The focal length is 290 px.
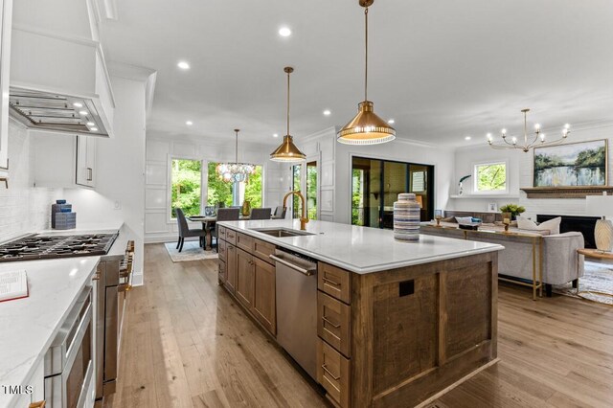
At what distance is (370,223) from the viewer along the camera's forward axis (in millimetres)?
7832

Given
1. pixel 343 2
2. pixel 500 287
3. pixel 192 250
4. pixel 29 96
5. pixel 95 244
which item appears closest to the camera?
pixel 29 96

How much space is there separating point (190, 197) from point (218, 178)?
3.13 ft

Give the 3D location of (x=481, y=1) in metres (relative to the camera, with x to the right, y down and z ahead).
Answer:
(1.48, -1.72, 2.49)

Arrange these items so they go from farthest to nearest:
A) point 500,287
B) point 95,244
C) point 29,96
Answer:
point 500,287, point 95,244, point 29,96

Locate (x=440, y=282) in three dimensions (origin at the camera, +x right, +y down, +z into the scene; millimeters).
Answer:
(830, 485, 1826)

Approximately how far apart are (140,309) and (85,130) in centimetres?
194

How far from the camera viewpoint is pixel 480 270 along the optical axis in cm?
208

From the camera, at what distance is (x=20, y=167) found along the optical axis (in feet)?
7.00

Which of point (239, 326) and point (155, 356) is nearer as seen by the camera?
point (155, 356)

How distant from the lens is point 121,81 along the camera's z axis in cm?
380

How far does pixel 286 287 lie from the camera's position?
7.02 feet

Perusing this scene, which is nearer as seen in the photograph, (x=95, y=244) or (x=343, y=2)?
(x=95, y=244)

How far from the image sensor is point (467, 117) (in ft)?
19.3

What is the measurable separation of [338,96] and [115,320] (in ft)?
13.9

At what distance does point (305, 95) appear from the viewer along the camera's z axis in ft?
15.6

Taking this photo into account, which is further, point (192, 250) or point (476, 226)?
point (192, 250)

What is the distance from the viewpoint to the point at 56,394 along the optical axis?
867mm

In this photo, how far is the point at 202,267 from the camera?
16.3ft

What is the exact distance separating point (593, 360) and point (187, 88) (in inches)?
215

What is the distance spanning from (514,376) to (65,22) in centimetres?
360

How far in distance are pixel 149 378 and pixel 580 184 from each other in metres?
8.32

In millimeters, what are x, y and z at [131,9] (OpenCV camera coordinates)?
(-1556, -1735, 2615)
